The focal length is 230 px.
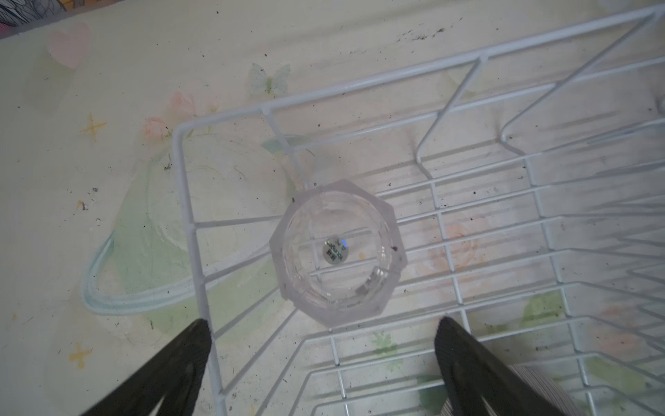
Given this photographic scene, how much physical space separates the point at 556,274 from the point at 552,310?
30 mm

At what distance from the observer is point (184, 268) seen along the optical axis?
0.763 ft

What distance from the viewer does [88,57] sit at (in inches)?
10.01

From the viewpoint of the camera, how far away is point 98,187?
0.244 m

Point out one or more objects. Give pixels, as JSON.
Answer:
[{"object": "clear tumbler", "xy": [336, 252]}]

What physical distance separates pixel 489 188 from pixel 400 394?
0.196 m

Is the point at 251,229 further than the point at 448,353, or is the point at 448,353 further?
the point at 251,229

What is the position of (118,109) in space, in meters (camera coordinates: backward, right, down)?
(-0.248, -0.218, -0.090)

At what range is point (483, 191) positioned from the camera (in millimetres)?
221

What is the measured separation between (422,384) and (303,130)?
0.249 m

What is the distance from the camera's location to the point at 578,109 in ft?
0.724

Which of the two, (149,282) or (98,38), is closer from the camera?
(149,282)

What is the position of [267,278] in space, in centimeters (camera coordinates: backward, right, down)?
(-22.7, -5.5, 7.1)

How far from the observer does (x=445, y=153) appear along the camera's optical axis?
0.225 metres

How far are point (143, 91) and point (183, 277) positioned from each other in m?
0.187

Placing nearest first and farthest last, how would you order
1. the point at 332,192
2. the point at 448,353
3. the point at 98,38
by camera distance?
the point at 448,353 → the point at 332,192 → the point at 98,38

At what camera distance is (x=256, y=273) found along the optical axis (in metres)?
0.228

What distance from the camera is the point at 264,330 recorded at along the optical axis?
0.734 feet
